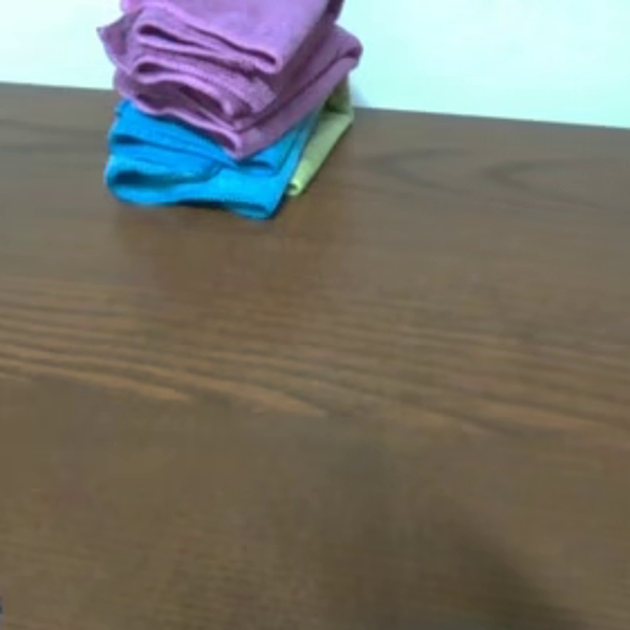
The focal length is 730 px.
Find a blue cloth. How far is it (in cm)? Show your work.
Pixel: (171, 169)
Edge pixels: (111, 155), (295, 166)
Apparent size = √((295 − 111)² + (166 − 155)²) = 184 px
Physical size ≈ 11.5 cm
Depth = focal length × physical size ÷ apparent size = 730 × 11.5 ÷ 184 = 45.6 cm
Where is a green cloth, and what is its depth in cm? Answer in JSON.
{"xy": [330, 137], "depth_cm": 53.4}
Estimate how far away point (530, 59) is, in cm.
59.1
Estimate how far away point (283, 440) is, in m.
0.318
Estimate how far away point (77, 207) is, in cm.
46.8
